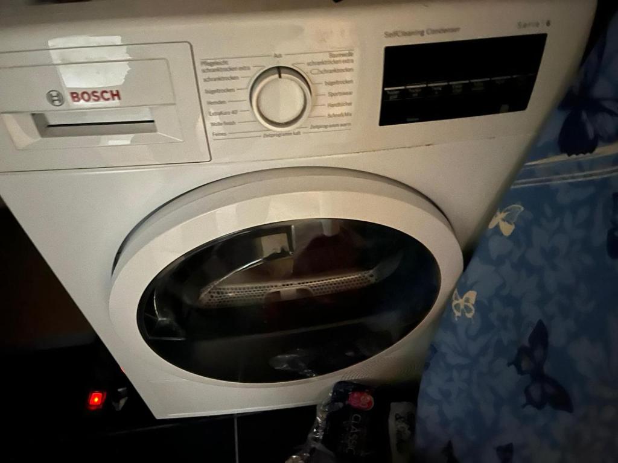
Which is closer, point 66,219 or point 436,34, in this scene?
point 436,34

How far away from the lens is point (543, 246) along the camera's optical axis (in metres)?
0.64

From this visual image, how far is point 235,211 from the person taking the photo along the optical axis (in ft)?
1.96

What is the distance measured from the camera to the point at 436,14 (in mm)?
523

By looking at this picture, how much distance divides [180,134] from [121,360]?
0.49 metres

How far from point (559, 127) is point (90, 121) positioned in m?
0.52

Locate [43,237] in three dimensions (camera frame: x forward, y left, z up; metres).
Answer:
(0.68, 0.35, -0.01)

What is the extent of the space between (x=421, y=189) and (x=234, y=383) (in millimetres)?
491

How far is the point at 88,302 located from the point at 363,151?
47 cm

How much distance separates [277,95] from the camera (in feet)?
1.80

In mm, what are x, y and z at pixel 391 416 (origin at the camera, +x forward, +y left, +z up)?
(996, -159, -354)

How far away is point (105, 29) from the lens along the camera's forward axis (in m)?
0.50

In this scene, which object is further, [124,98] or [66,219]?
[66,219]

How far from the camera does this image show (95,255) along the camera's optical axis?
0.70 meters

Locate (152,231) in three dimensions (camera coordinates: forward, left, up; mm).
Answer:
(621, 187, 0)

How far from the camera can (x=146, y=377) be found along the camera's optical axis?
0.93 meters

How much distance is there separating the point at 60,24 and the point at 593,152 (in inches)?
22.0

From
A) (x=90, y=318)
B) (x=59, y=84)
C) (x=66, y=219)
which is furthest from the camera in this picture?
(x=90, y=318)

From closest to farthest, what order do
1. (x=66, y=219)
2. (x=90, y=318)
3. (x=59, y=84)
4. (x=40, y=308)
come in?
(x=59, y=84) < (x=66, y=219) < (x=90, y=318) < (x=40, y=308)

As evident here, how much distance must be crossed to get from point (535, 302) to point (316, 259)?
304 mm

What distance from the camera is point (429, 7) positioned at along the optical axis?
520 millimetres

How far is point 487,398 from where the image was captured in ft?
2.56

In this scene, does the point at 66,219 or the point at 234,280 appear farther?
the point at 234,280
